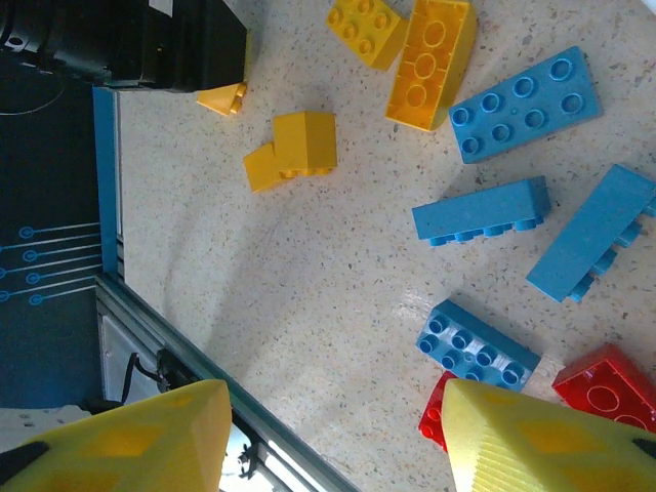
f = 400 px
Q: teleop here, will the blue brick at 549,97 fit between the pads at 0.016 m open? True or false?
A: False
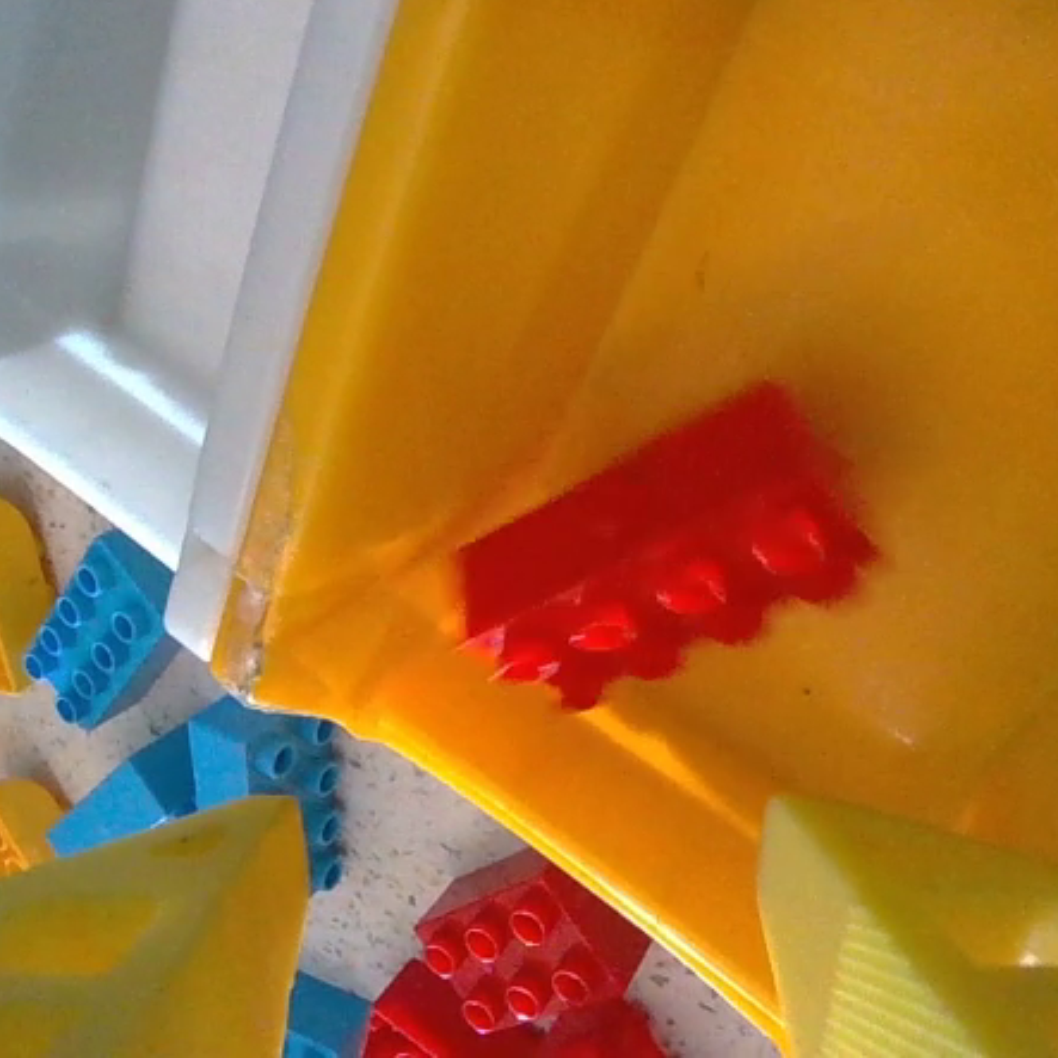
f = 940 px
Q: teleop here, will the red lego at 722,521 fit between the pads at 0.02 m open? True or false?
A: False
